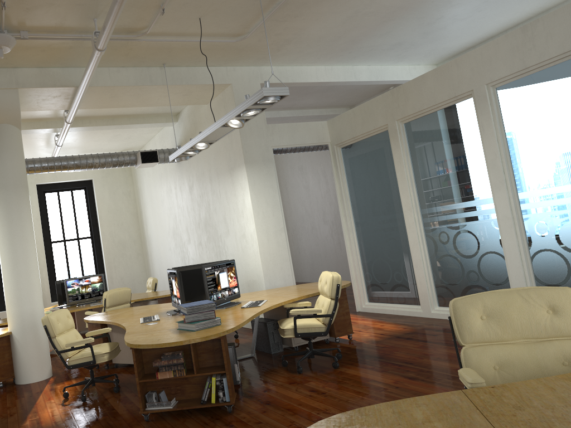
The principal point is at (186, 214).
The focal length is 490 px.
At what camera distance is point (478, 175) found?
20.7ft

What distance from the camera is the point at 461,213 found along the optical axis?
660 centimetres

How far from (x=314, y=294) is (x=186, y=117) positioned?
5.35 meters

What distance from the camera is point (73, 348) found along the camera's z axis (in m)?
5.59

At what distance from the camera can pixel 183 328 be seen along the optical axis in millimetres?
4821

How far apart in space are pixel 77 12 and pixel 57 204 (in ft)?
54.2

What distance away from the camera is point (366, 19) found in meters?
7.25

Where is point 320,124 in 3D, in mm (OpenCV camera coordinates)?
(2388, -1593, 8802)

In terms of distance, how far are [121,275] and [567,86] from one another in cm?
1118

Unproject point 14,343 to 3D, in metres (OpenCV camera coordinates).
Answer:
(-2.42, 1.82, 6.96)

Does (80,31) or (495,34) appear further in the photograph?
(495,34)

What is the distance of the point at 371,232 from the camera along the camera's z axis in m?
8.25

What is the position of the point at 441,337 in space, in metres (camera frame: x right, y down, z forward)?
(3.06, 1.49, 5.95)

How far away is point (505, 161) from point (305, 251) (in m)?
9.23

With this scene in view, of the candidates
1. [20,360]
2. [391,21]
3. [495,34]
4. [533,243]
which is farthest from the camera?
[495,34]

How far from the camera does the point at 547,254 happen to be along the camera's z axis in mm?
5640

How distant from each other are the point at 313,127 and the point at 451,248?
10.2 feet

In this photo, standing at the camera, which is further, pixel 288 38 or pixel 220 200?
pixel 220 200

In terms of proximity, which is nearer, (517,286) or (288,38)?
(517,286)

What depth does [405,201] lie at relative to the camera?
7.39 metres

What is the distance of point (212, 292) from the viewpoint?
19.5ft

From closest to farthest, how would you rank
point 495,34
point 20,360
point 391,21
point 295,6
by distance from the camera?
point 295,6 → point 20,360 → point 391,21 → point 495,34

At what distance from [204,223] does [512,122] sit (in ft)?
18.4
